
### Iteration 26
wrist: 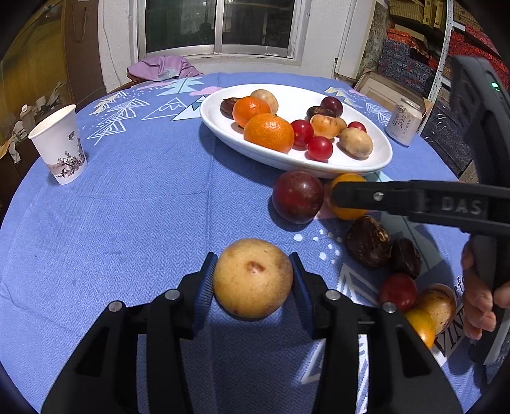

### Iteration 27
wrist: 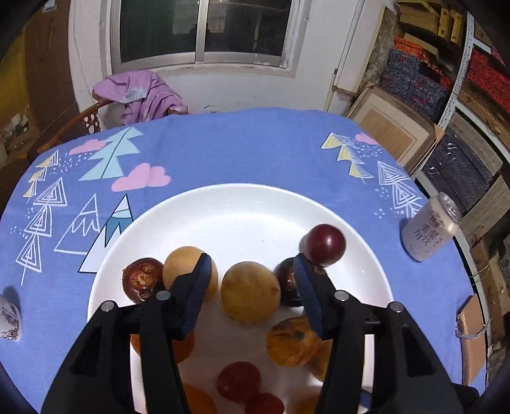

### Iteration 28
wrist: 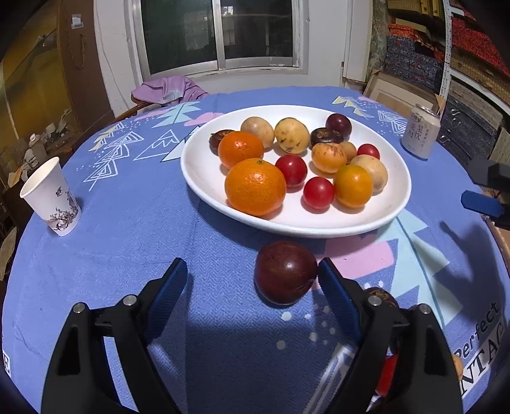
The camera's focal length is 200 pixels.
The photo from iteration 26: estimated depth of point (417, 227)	0.162m
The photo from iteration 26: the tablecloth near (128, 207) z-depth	0.149m
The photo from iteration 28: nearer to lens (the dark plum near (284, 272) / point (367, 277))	The dark plum near (284, 272)
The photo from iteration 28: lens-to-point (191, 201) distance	0.191m
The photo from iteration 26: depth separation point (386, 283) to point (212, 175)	0.074m
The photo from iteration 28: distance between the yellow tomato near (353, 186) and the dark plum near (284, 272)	0.093m
